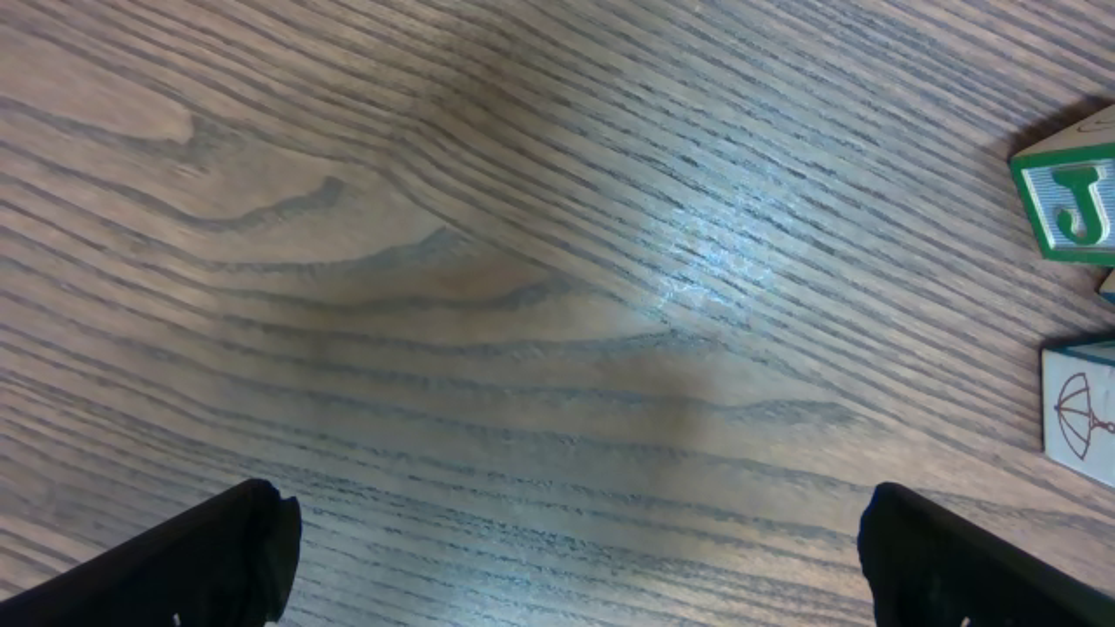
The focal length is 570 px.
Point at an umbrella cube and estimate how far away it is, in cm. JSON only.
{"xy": [1079, 401], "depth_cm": 14.0}
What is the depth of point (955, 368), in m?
0.151
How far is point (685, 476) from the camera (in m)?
0.155
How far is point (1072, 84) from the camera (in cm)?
14.0
